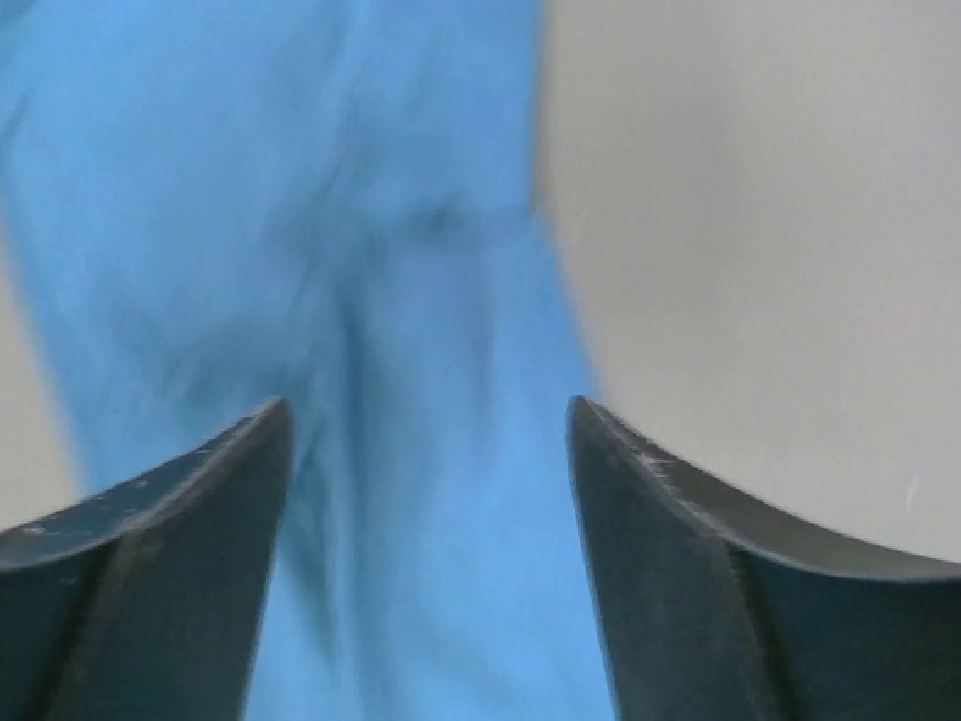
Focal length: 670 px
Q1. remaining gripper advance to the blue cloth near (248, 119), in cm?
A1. 16.1 cm

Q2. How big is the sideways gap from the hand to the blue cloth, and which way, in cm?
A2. 7.8 cm to the left

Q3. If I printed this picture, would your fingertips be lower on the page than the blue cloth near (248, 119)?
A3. yes

